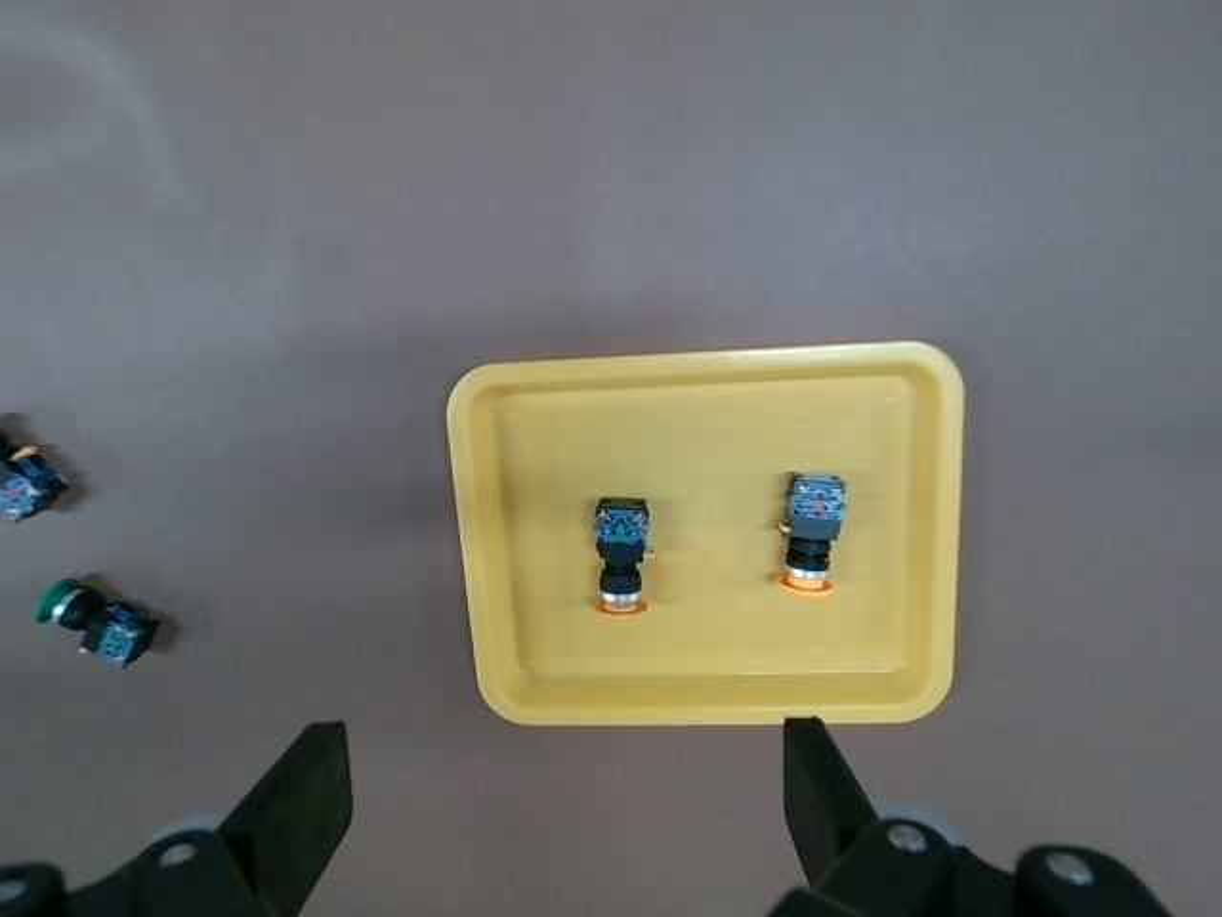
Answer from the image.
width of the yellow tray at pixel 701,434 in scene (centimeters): 33.2
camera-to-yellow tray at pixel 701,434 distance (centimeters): 50.8
